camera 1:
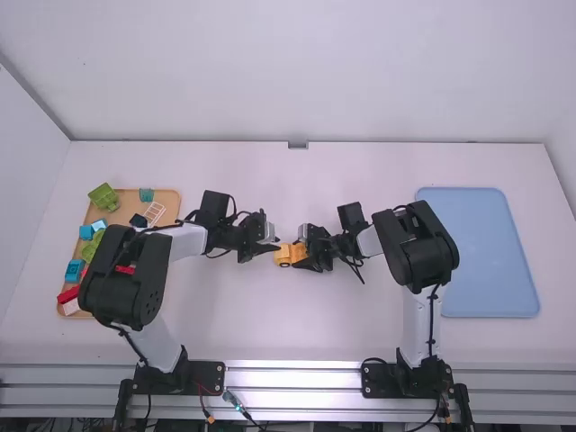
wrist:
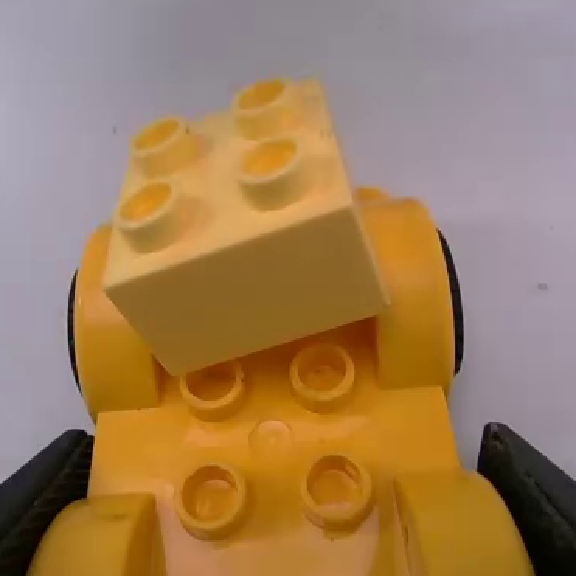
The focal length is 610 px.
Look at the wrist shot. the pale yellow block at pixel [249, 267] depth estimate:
7.5 centimeters
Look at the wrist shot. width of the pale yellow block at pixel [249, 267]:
3.2 centimeters
